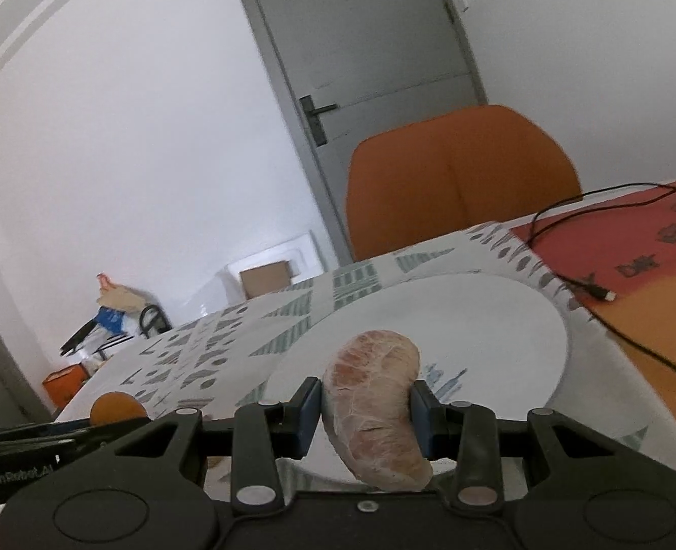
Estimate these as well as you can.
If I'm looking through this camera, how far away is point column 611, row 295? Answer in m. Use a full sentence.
From the viewpoint of this photo, point column 611, row 295 is 0.256 m away.

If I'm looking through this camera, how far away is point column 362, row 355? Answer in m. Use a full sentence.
From the viewpoint of this photo, point column 362, row 355 is 0.127 m away.

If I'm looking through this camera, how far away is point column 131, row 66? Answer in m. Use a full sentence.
From the viewpoint of this photo, point column 131, row 66 is 1.488 m away.

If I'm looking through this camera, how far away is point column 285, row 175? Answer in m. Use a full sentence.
From the viewpoint of this photo, point column 285, row 175 is 1.687 m away.

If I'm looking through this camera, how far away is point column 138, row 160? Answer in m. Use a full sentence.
From the viewpoint of this photo, point column 138, row 160 is 1.666 m away.

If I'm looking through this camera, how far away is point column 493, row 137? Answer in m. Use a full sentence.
From the viewpoint of this photo, point column 493, row 137 is 0.705 m away.

